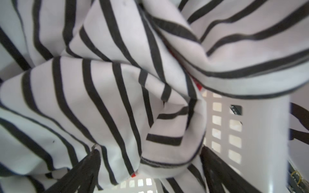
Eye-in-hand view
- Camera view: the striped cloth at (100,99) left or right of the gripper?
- Looks like left.
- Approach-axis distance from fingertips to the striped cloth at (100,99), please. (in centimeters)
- Close to 0.6 centimeters.
